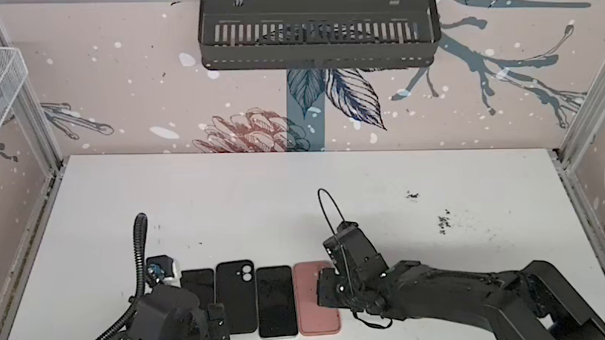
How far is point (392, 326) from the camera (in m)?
0.841
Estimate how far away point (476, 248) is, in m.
1.090
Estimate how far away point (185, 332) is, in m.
0.625
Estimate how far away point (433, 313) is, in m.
0.682
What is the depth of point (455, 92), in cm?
118.6
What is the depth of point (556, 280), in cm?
56.5
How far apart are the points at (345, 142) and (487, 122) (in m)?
0.326
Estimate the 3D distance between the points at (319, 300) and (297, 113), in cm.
48.3
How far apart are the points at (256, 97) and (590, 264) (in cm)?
76.5
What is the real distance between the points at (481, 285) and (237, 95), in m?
0.732
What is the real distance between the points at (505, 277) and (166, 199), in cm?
77.8
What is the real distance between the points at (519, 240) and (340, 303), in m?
0.438
